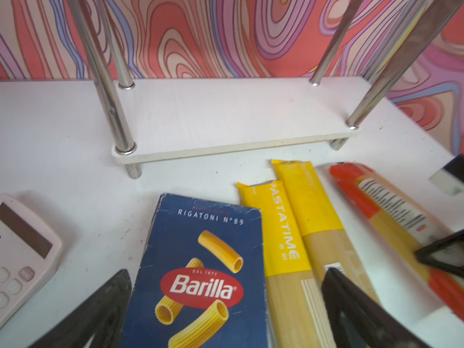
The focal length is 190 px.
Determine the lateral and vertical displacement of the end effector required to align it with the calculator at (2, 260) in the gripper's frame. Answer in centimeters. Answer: It's 26.4 cm to the left and 10.5 cm down.
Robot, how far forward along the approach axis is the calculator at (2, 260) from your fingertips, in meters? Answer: About 0.104 m along the axis.
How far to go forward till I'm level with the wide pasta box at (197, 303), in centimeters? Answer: Close to 6.0 cm.
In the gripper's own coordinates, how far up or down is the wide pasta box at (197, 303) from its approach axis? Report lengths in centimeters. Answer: Go 11.4 cm down.
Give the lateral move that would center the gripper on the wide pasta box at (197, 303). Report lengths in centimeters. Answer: Around 2.7 cm to the left.
